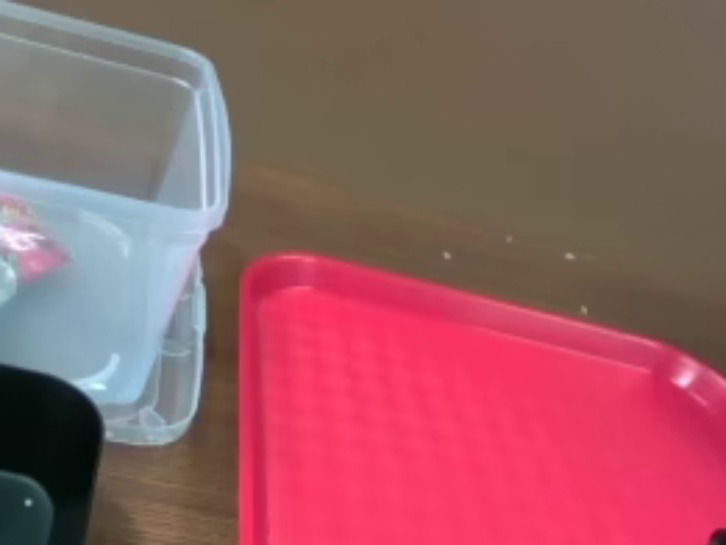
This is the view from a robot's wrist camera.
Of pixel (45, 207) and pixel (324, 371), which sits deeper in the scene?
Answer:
pixel (324, 371)
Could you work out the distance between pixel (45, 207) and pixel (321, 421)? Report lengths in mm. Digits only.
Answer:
163
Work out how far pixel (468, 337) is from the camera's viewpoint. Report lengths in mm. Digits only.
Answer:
518
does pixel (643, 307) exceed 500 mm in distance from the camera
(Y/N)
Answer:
Y
